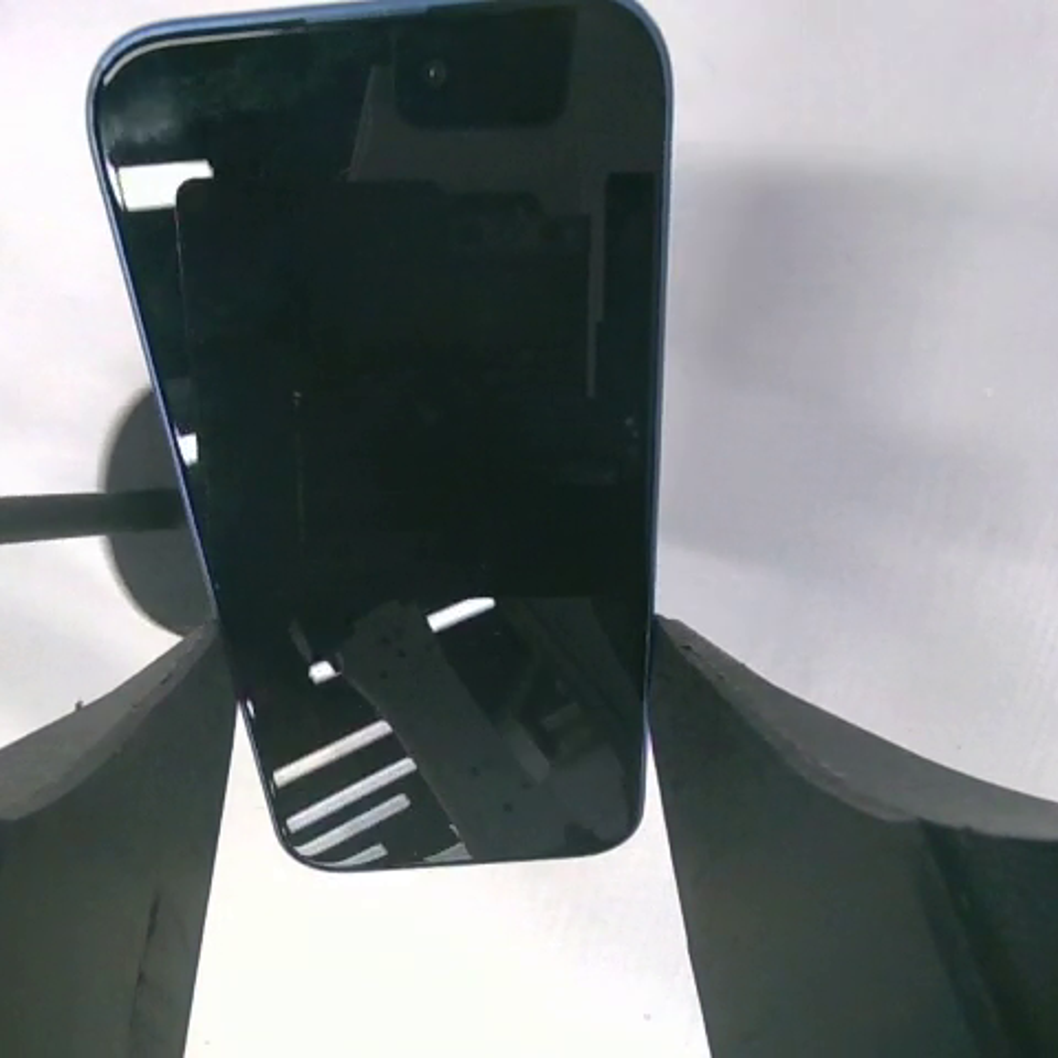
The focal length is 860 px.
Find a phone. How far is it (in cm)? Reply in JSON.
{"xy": [389, 214], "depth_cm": 10.3}
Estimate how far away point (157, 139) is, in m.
0.10
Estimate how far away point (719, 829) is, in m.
0.11
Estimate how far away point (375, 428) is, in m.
0.12
